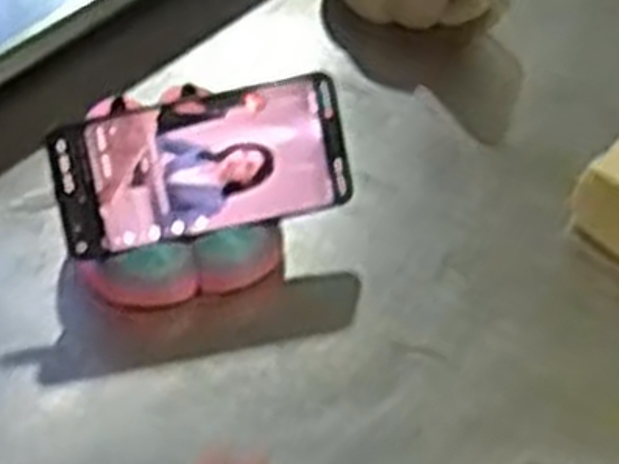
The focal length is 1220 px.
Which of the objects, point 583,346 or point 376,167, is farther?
point 376,167

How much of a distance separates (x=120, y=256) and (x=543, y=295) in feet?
0.742

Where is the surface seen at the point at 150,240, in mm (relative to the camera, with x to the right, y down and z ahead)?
(-87, 5, 669)

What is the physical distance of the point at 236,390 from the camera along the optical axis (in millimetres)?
632

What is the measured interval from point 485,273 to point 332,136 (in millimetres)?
112

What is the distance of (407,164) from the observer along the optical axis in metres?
0.768

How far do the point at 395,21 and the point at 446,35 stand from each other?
1.43 inches

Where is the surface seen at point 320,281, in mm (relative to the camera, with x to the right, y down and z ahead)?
(5, 27, 692)

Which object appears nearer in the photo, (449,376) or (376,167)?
(449,376)

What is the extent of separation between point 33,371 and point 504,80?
383mm

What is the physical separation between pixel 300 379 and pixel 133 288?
3.99 inches

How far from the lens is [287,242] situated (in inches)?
27.57

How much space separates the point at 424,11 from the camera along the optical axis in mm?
856

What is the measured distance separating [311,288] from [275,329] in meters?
0.033

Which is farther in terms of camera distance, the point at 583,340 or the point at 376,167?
the point at 376,167

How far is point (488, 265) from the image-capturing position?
2.315ft

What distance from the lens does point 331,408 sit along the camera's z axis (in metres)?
0.632

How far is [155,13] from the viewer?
0.884 m

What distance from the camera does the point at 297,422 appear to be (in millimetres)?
620

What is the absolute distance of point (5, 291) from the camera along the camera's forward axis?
0.709m

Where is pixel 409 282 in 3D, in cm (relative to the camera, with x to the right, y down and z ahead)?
(5.2, 2.7, 69.4)
